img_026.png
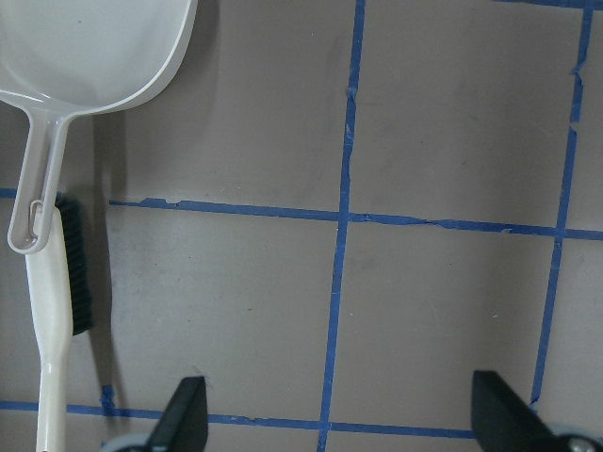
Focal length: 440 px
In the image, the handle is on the left.
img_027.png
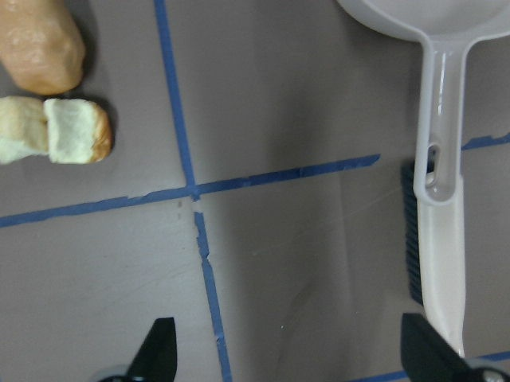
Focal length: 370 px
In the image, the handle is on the right.
